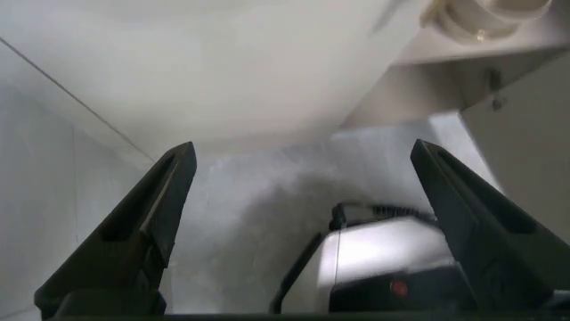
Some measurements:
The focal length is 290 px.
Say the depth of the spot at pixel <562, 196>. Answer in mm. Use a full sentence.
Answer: The depth of the spot at pixel <562, 196> is 601 millimetres.
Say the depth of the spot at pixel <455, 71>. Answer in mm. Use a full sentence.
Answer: The depth of the spot at pixel <455, 71> is 779 millimetres.
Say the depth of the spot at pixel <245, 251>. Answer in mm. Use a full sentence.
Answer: The depth of the spot at pixel <245, 251> is 725 millimetres.
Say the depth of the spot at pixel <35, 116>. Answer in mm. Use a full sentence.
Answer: The depth of the spot at pixel <35, 116> is 304 millimetres.
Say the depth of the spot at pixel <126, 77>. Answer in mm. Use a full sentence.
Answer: The depth of the spot at pixel <126, 77> is 282 millimetres.
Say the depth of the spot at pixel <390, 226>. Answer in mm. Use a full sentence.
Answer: The depth of the spot at pixel <390, 226> is 529 millimetres.
